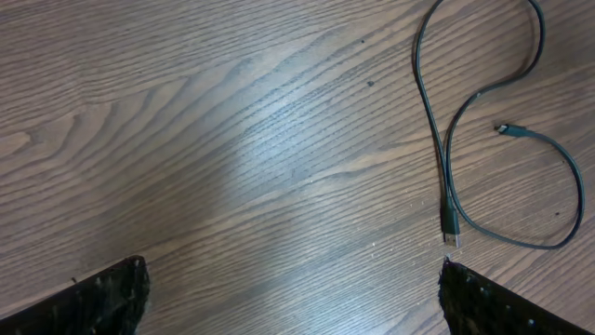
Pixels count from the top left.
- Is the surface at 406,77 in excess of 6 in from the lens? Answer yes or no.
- yes
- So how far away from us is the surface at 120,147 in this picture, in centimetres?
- 24.9 cm
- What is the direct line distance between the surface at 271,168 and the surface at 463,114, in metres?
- 0.204 m
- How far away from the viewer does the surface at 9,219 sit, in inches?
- 9.3 in
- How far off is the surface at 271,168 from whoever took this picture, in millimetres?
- 273 mm
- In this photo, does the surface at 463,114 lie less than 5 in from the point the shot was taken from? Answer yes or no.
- no
